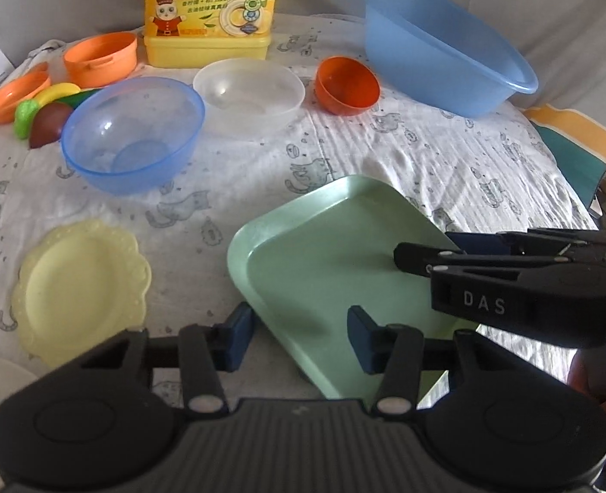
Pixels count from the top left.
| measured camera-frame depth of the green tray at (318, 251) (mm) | 193 |
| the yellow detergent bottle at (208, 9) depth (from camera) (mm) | 253 |
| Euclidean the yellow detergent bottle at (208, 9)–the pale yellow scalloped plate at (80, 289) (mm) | 288 |
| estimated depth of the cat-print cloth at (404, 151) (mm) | 285 |
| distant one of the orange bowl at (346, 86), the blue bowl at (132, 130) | orange bowl |
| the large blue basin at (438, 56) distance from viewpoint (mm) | 266 |
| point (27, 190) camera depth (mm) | 183 |
